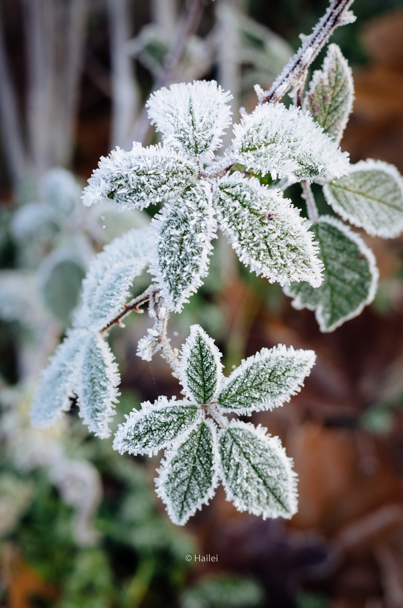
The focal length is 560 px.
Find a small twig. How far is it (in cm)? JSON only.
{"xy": [132, 307], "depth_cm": 18.0}
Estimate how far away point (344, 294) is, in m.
0.203
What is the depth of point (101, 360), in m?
0.188
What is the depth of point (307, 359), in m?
0.169
